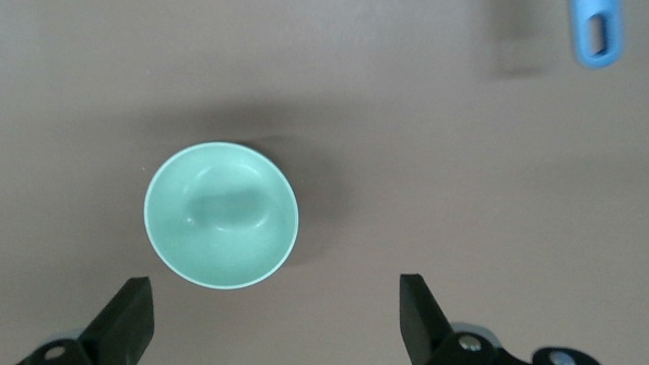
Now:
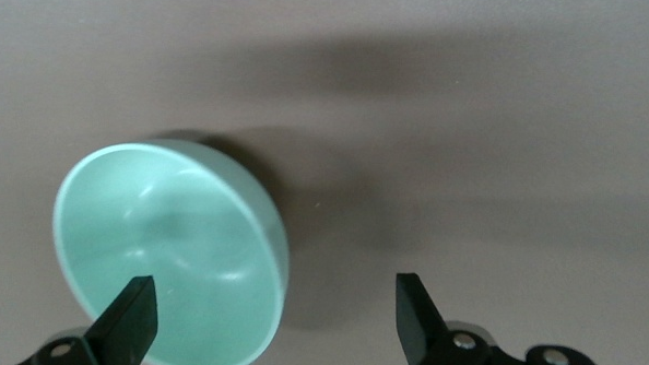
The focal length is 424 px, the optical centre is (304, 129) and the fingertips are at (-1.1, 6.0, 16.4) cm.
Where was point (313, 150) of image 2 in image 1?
[303, 147]
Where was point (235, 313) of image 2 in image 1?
[260, 246]
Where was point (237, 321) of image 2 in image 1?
[262, 250]
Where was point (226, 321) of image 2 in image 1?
[254, 252]
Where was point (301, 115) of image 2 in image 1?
[296, 128]
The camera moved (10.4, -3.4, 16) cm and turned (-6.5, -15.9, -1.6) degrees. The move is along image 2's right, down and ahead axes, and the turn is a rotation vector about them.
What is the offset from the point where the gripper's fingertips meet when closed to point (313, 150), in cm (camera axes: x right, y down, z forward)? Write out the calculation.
Same point in image 1: (303, 147)
Lens distortion: small
With the camera's turn undone = (303, 147) rotated by (6.5, 15.9, 1.6) degrees = (424, 100)
Parallax in x = 424 − 313 = 111 px
Pixels from centre = 424 − 304 = 120 px
Depth = (focal length × move right − pixels from centre × move ahead) ÷ parallax = (424 × 10.4 − 120 × 16) ÷ 111 = (4409.6 − 1920) ÷ 111 = 2489.6 ÷ 111 = 22.4 cm
Right of the camera = (x − centre x) × depth ÷ focal length = (313 − 304) × 22.4 ÷ 424 = 0.5 cm
Down from the camera = (y − centre y) × depth ÷ focal length = (150 − 129) × 22.4 ÷ 424 = 1.1 cm
From the fingertips = (right, down, depth) − fingertips = (0.5, 1.1, 22.4) − (-1.1, 6.0, 16.4) = (1.6, -4.9, 6.0) cm
Would the fingertips close on that exact spot? no
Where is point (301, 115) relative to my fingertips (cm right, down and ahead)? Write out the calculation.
Same point in image 1: (296, 128)
Lens distortion: small
With the camera's turn undone = (296, 128) rotated by (6.5, 15.9, 1.6) degrees = (417, 80)
Parallax in x = 417 − 301 = 116 px
Pixels from centre = 417 − 304 = 113 px
Depth = (focal length × move right − pixels from centre × move ahead) ÷ parallax = (424 × 10.4 − 113 × 16) ÷ 116 = (4409.6 − 1808) ÷ 116 = 2601.6 ÷ 116 = 22.4 cm
Right of the camera = (x − centre x) × depth ÷ focal length = (301 − 304) × 22.4 ÷ 424 = -0.2 cm
Down from the camera = (y − centre y) × depth ÷ focal length = (115 − 129) × 22.4 ÷ 424 = -0.7 cm
From the fingertips = (right, down, depth) − fingertips = (-0.2, -0.7, 22.4) − (-1.1, 6.0, 16.4) = (0.9, -6.7, 6.0) cm
Would the fingertips close on that exact spot? no
